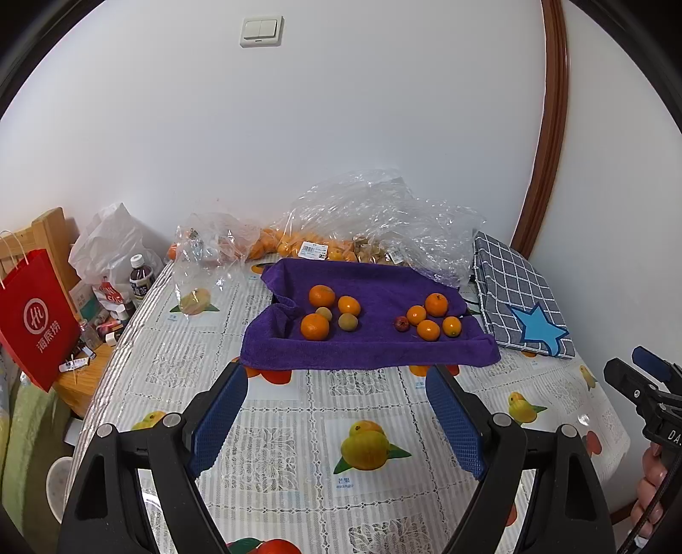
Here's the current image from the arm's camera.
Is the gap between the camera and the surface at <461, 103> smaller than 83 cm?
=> yes
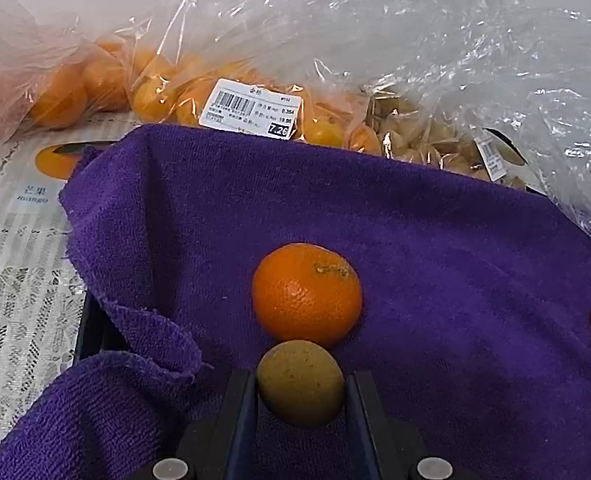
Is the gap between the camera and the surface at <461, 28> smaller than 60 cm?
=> yes
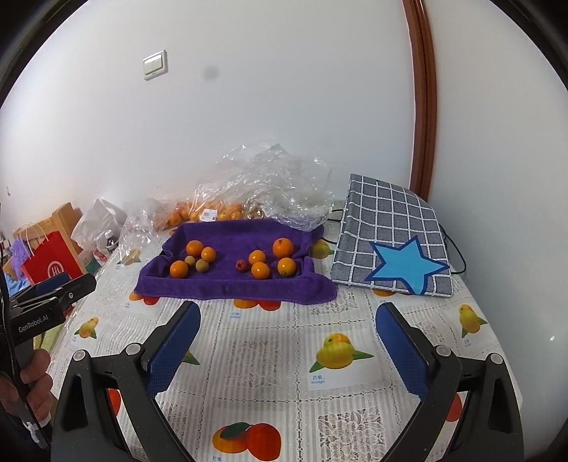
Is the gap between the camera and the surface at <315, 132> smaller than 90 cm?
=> yes
